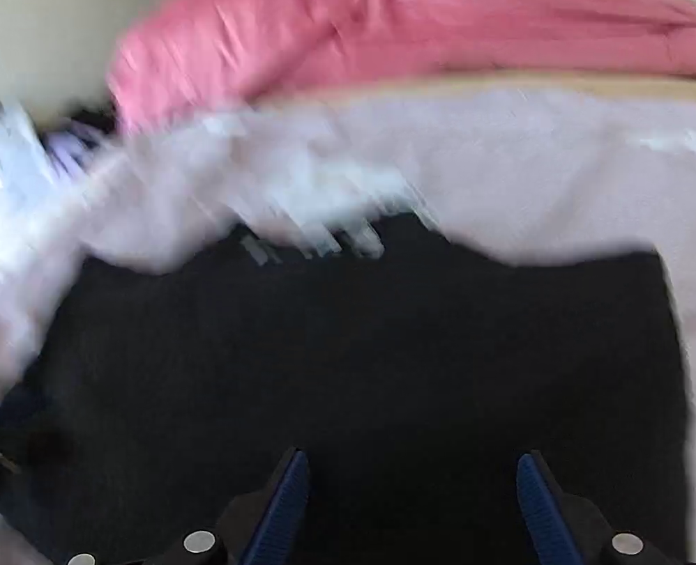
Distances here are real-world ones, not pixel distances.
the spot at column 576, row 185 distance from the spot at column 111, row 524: 36.1 cm
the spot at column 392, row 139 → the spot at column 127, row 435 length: 36.4 cm
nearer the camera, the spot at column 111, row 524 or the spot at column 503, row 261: the spot at column 111, row 524
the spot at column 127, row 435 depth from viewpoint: 18.2 cm
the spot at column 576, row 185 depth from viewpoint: 28.6 cm
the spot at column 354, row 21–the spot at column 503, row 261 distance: 71.9 cm
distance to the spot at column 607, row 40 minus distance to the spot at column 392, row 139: 20.7 cm
